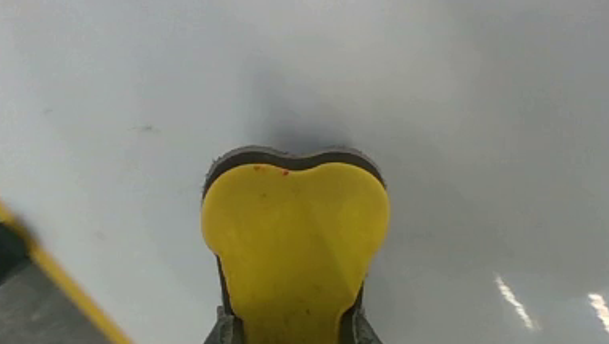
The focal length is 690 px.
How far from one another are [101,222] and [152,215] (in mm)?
21

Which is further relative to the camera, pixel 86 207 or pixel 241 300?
pixel 86 207

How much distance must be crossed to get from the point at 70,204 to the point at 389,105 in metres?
0.106

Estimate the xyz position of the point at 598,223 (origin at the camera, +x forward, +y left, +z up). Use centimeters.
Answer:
(13.9, -6.0, -1.1)

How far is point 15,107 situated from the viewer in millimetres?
203

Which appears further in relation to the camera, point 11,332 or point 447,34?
point 11,332

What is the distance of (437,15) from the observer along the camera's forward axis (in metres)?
0.142

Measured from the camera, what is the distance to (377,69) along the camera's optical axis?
15.1 centimetres

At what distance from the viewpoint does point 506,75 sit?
0.458 feet

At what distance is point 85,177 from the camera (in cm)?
19.9

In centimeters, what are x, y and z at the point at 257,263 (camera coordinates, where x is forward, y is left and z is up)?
(13.6, 0.9, -1.8)

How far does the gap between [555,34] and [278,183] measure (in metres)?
0.059

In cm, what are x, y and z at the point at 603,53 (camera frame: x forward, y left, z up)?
(13.1, -5.5, 2.2)

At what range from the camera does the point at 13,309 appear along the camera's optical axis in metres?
0.244

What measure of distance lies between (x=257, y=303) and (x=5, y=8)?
0.114 metres

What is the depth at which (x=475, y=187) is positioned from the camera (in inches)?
5.85

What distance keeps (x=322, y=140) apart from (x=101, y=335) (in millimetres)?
131

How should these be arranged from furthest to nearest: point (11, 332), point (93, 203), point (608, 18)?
1. point (11, 332)
2. point (93, 203)
3. point (608, 18)

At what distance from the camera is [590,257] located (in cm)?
14.2

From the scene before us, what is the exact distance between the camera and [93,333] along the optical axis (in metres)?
0.244

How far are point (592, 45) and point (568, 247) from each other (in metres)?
0.041

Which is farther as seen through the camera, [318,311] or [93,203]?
[93,203]

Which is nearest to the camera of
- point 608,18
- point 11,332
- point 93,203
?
point 608,18
